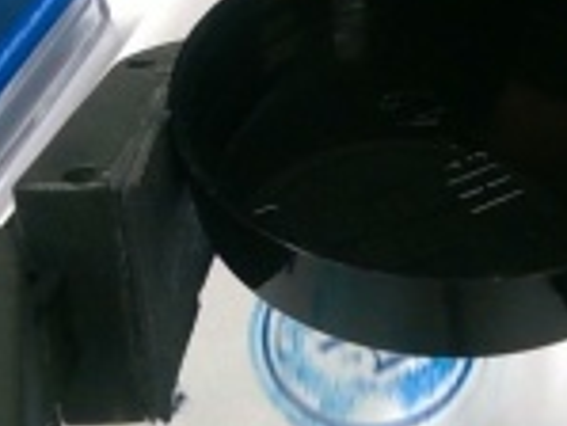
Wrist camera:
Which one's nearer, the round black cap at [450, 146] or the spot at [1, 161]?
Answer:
the round black cap at [450, 146]
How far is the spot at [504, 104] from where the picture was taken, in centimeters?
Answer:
about 10.1 centimeters
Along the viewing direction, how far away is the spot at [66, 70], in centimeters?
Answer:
about 19.8 centimeters
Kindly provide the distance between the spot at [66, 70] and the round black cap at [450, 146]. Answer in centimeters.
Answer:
about 12.2 centimeters
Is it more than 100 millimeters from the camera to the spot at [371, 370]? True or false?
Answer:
true
